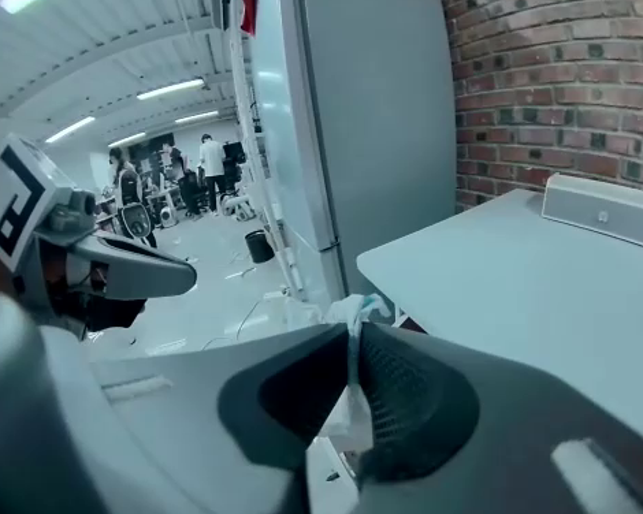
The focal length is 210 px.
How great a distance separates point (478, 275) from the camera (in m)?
0.220

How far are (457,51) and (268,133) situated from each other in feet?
2.292

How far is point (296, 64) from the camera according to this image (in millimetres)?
291

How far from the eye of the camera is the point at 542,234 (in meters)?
0.234

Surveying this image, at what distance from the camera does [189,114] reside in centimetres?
357.8

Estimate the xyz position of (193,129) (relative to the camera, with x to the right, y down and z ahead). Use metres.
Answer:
(-2.948, -2.678, 3.780)

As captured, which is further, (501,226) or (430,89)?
(430,89)

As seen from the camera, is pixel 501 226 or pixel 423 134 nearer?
pixel 501 226

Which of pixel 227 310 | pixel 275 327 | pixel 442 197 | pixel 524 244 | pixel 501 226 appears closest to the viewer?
pixel 524 244

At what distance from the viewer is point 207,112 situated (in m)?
3.709

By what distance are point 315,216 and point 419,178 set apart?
1.081 feet

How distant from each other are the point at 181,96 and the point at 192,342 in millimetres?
4931

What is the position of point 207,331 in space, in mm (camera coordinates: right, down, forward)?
(-740, 490, 1280)

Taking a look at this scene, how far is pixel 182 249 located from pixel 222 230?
62.6 centimetres

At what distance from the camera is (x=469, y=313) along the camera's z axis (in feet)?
0.595

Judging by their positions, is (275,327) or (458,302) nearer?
(458,302)

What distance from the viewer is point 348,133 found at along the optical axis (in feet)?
1.273

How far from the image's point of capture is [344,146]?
398 mm

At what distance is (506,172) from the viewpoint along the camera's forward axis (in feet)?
1.464

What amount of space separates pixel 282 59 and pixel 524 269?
0.534 metres

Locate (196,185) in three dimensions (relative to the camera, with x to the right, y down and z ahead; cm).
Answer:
(-272.3, -143.5, 401.7)

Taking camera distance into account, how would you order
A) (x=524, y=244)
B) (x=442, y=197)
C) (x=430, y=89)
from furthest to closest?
(x=442, y=197)
(x=430, y=89)
(x=524, y=244)

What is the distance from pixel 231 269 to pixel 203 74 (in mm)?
4074
